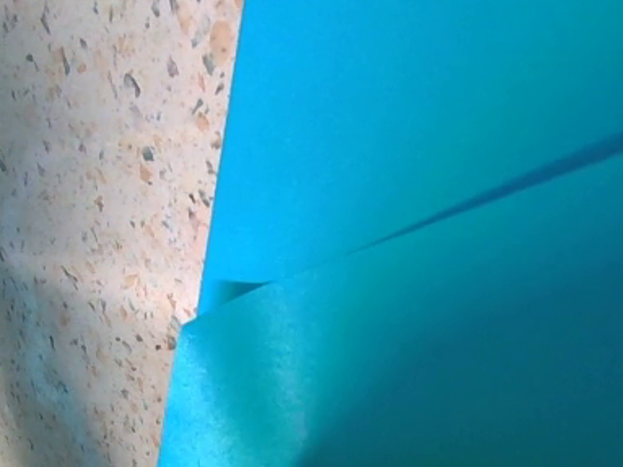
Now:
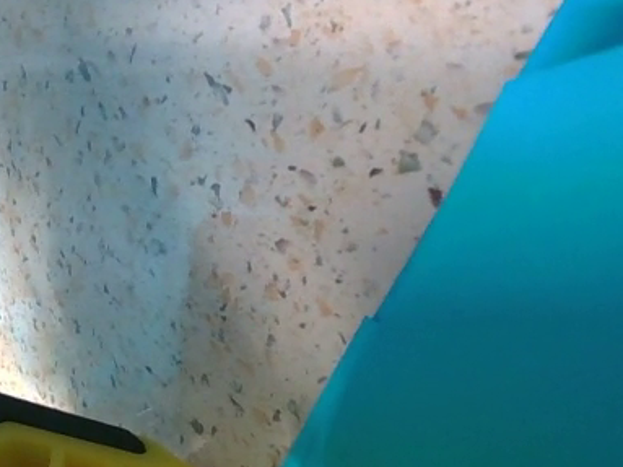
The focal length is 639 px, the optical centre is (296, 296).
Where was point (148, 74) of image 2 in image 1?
[33, 261]
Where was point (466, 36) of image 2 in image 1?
[179, 262]
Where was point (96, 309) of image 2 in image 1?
[39, 432]
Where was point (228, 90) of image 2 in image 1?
[76, 279]
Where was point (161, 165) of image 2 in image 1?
[53, 327]
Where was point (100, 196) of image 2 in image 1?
[24, 345]
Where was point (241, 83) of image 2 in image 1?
[81, 276]
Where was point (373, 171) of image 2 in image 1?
[157, 346]
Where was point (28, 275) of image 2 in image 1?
out of view
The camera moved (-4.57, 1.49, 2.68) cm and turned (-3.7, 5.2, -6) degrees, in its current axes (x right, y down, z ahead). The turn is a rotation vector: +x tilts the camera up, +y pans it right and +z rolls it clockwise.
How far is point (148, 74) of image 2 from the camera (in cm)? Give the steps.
In image 1: (33, 261)
Lens distortion: small
Corrected for the turn = (33, 261) rotated by (3.7, -5.2, 6) degrees = (-32, 185)
Shift in x = -32 − 148 = -180 px
Pixels from centre = -32 − 296 = -328 px
Depth = (focal length × move right − pixels from centre × move ahead) ÷ shift = (639 × (-4.57) − (-328) × 2.68) ÷ (-180) = (-2920.23 − (-879.04)) ÷ (-180) = -2041.19 ÷ (-180) = 11.3 cm
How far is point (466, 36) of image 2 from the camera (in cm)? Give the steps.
In image 1: (179, 262)
Lens distortion: small
Corrected for the turn = (179, 262) rotated by (3.7, -5.2, 6) degrees = (124, 204)
Shift in x = 124 − 466 = -342 px
Pixels from centre = 124 − 296 = -172 px
Depth = (focal length × move right − pixels from centre × move ahead) ÷ shift = (639 × (-4.57) − (-172) × 2.68) ÷ (-342) = (-2920.23 − (-460.96)) ÷ (-342) = -2459.27 ÷ (-342) = 7.2 cm
